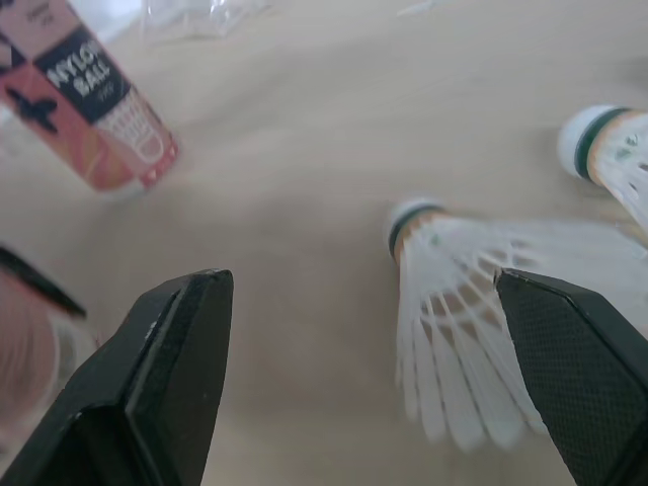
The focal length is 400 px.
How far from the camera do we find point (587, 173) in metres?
0.137

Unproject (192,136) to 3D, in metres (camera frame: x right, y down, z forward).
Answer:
(-0.097, -0.081, 0.292)

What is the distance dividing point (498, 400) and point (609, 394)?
44 mm

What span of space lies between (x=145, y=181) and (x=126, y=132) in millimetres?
34

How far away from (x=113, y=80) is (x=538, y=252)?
244 mm

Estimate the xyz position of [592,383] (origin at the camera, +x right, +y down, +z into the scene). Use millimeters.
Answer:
(45, 23, 65)

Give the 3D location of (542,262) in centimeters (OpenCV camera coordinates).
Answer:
(7.1, 0.6, 12.8)

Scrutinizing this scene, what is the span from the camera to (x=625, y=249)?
0.403ft

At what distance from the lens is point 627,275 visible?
0.117m

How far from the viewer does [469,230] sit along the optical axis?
0.134 m

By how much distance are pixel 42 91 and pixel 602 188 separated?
0.270 metres

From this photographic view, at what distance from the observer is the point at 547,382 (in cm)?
7.9

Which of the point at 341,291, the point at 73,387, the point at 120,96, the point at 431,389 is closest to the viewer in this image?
the point at 73,387

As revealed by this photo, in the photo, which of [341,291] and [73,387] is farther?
[341,291]

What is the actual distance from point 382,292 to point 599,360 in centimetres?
8.2

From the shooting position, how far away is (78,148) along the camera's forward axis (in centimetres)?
24.2

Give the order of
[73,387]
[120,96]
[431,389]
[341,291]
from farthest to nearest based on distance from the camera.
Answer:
[120,96] > [341,291] > [431,389] > [73,387]

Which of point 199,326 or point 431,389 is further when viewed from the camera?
point 431,389

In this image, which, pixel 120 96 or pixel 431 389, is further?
pixel 120 96

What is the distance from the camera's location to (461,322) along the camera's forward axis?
0.404 ft

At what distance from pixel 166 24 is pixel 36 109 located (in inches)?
13.55

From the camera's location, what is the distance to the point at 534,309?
3.29 inches

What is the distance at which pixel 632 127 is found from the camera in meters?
0.122
